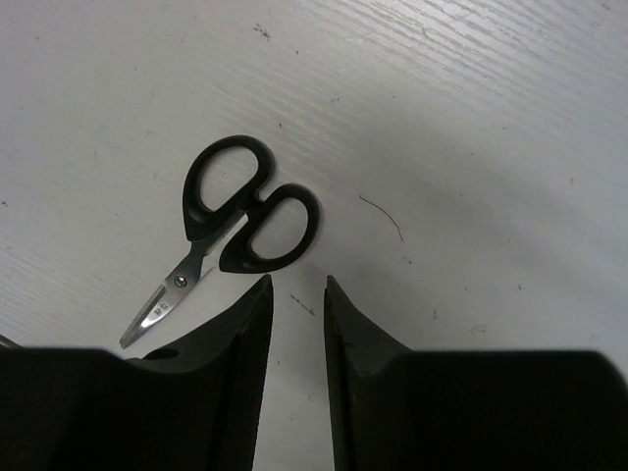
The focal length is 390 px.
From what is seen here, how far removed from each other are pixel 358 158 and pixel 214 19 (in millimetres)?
82

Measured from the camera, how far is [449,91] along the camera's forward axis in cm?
14.8

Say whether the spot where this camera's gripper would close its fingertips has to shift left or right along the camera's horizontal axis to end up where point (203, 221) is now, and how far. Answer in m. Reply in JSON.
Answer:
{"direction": "left", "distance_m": 0.047}

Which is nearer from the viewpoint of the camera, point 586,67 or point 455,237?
point 586,67

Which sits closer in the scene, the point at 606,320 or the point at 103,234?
the point at 606,320

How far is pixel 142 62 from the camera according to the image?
0.168 m

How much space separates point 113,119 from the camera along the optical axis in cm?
18.1

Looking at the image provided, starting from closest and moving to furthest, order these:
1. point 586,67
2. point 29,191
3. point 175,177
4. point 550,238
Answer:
point 586,67
point 550,238
point 175,177
point 29,191

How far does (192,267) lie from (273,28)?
0.119m

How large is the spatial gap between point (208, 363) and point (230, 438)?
0.070ft

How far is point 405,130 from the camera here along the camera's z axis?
15.6 centimetres

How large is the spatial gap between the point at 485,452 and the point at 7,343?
1.078ft

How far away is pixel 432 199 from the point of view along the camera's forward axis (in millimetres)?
164

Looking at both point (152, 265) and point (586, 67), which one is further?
point (152, 265)

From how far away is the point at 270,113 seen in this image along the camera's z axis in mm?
165

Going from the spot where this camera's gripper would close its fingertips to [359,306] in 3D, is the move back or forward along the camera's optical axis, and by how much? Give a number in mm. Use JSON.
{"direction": "forward", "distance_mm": 42}

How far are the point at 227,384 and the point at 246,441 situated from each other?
0.033 m

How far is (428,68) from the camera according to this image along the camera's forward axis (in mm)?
146

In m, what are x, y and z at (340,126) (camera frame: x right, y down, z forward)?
(0.011, -0.048, 0.161)

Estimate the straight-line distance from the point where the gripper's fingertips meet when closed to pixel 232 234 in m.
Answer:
0.054

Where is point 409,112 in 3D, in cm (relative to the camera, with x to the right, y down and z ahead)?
(3.8, -5.2, 15.3)

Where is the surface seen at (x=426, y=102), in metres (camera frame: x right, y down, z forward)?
(0.044, -0.055, 0.151)

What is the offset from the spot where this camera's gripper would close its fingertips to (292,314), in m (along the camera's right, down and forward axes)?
(-0.005, 0.022, 0.052)

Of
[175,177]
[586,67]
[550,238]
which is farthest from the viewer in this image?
[175,177]

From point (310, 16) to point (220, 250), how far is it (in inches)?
4.42

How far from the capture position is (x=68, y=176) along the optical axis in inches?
7.83

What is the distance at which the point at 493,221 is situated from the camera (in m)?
0.162
